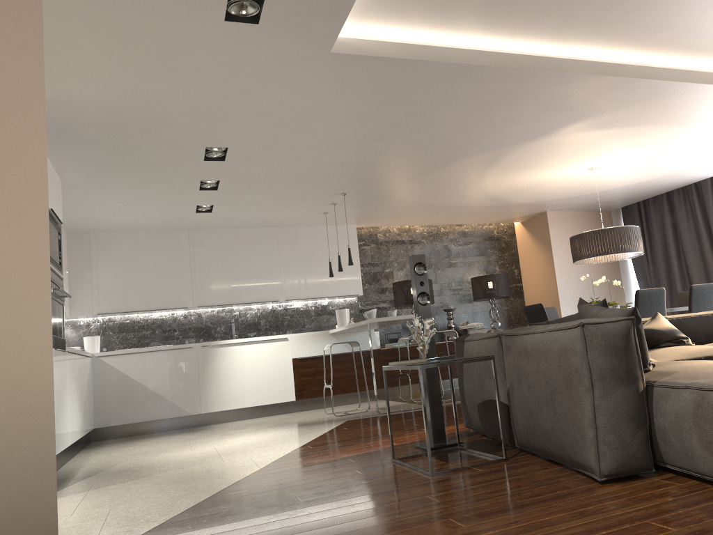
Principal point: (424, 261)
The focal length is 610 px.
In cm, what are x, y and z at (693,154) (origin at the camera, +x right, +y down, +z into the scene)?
(313, -124, 712)

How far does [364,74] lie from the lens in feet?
13.5

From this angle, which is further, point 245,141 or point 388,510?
point 245,141

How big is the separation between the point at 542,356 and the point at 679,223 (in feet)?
23.1

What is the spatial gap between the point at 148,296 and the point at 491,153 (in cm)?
467

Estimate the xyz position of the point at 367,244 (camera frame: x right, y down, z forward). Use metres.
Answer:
(-0.85, -0.25, 9.29)

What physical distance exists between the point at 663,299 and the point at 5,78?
5.64 metres

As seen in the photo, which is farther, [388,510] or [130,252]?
[130,252]

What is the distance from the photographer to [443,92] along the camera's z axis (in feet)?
15.0

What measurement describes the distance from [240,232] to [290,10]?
17.6ft

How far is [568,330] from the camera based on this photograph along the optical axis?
109 inches

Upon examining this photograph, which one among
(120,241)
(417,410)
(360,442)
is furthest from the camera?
(120,241)

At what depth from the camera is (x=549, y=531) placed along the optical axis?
204cm

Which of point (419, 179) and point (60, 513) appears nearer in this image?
point (60, 513)

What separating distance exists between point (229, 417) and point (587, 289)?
555 cm

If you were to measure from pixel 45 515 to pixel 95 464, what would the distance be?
133 inches

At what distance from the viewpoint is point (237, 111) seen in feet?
14.8

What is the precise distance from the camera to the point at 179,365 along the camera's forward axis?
24.2 ft

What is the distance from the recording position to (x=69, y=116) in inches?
168

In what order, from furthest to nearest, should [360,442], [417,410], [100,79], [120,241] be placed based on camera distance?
1. [120,241]
2. [417,410]
3. [360,442]
4. [100,79]

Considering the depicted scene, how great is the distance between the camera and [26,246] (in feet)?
6.71

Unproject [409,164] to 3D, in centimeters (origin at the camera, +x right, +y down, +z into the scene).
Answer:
(-14, -99, 628)

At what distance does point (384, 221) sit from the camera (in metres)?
8.92
